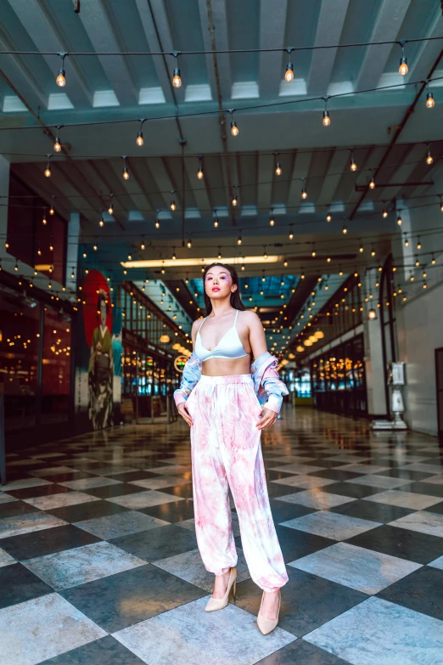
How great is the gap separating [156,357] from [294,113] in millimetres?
15390

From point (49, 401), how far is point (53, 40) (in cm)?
618

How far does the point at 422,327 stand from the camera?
939 cm

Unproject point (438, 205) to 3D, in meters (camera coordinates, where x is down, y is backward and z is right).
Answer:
(-2.38, -8.59, 4.08)

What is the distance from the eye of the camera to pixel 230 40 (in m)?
5.21

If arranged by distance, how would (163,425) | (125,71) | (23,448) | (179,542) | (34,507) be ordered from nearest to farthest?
(179,542) < (34,507) < (125,71) < (23,448) < (163,425)

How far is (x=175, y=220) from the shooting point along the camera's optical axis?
10156 millimetres

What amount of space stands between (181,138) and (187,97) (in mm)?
661

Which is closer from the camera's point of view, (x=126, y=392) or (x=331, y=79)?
(x=331, y=79)

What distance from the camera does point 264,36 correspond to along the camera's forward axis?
4.97m

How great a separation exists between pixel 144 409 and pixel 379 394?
7.42 meters

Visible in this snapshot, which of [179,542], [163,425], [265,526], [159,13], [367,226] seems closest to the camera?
[265,526]

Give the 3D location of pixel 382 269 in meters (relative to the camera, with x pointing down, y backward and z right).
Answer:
(-1.68, -12.21, 4.30)

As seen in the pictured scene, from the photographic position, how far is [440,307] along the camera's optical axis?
331 inches

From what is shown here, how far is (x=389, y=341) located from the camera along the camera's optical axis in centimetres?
1279

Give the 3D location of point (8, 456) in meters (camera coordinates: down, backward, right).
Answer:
(1.84, -6.78, -3.16)

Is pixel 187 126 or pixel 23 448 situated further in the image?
pixel 23 448

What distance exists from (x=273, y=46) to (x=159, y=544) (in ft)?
16.9

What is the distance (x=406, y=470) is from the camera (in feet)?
16.8

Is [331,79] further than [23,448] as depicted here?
No

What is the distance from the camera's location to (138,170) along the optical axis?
8141 millimetres

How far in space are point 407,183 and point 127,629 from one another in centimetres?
877

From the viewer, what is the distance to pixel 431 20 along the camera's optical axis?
16.1 ft
